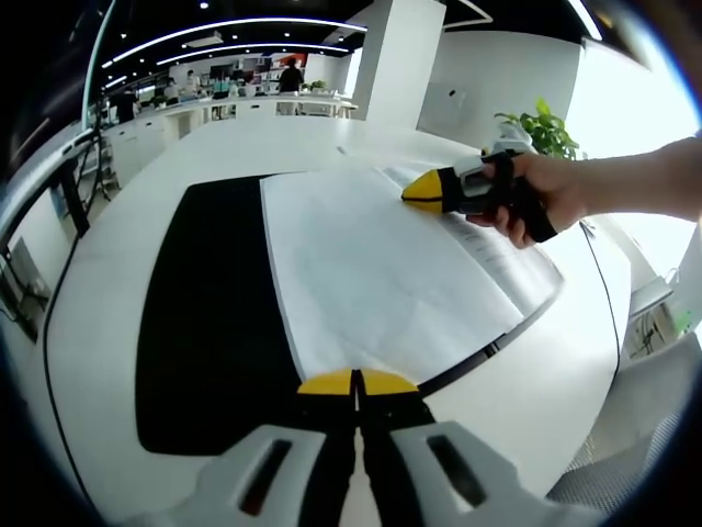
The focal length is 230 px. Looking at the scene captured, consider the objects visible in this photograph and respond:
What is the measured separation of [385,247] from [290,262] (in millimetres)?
85

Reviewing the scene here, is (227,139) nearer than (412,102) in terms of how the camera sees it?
Yes

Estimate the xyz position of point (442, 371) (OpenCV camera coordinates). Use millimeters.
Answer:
(56, 68, 128)

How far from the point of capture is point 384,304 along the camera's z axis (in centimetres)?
16.1

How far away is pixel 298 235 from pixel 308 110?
4.312m

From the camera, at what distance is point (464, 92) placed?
2250 millimetres

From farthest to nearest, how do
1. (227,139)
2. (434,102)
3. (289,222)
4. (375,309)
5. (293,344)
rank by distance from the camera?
(434,102), (227,139), (289,222), (375,309), (293,344)

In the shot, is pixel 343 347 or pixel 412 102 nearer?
pixel 343 347

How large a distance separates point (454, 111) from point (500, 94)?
78.5cm

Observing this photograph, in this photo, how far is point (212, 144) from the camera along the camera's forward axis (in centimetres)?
42.3

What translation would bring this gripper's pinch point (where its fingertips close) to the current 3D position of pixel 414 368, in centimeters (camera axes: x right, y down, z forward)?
(3.3, 0.5, 1.2)

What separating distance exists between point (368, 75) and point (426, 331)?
120.97 inches

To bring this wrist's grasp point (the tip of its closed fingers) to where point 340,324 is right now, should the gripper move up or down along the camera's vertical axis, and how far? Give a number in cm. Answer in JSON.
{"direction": "up", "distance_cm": 2.0}

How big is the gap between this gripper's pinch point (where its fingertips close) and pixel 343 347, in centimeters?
2.2

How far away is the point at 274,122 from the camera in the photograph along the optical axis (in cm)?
66.0

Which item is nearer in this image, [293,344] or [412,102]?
[293,344]

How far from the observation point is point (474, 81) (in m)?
2.050

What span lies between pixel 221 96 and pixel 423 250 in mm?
5934

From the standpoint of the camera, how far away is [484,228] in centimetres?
26.6

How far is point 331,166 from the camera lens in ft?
1.189

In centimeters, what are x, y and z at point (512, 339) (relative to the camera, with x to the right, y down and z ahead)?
(13.5, 6.4, 15.6)

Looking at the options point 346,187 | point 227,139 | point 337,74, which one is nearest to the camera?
point 346,187

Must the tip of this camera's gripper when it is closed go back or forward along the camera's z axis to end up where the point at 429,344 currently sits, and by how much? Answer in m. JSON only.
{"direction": "forward", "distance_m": 0.026}

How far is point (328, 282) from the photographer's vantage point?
0.169m

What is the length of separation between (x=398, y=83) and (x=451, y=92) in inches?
36.21

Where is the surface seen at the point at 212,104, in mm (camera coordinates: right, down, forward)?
(-1391, -1556, 1542)

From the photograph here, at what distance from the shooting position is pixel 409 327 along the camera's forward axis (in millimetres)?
149
